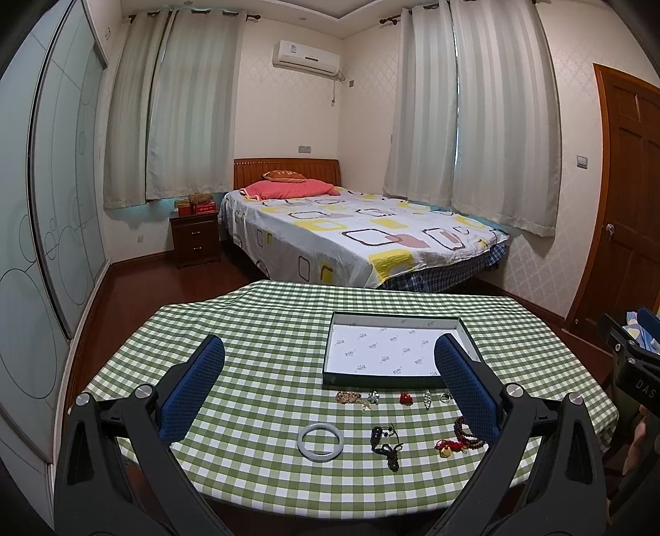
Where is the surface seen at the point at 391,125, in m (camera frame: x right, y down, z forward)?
(0.656, -1.494, 2.361)

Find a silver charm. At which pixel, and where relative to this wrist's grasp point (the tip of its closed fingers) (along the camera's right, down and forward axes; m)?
[373,398], offset (0.078, 0.199, 0.271)

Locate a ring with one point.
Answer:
(444, 397)

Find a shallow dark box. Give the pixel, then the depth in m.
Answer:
[398,321], 0.609 m

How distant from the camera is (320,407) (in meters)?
0.388

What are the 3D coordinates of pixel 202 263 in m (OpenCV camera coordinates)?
(-1.208, -0.022, 2.209)

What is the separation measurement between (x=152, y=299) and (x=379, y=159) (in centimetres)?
259.5

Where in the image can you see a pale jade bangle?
[320, 441]

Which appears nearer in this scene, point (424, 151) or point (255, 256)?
point (255, 256)

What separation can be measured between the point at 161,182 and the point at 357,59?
2712 mm

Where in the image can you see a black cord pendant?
[386,445]

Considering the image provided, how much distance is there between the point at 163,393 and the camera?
2.55 inches

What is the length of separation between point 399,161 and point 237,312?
86.30 inches

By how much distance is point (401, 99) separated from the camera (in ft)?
6.606

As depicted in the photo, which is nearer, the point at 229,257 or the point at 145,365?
the point at 145,365

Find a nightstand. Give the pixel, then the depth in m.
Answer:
[196, 237], 2.093 m

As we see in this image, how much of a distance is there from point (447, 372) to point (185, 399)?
0.106m

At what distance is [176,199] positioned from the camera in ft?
6.918

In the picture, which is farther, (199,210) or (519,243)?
(199,210)

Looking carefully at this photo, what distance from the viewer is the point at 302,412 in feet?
1.229

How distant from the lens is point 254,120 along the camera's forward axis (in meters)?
2.384

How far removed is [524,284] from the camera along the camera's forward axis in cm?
156.3

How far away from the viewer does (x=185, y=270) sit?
6.767 ft
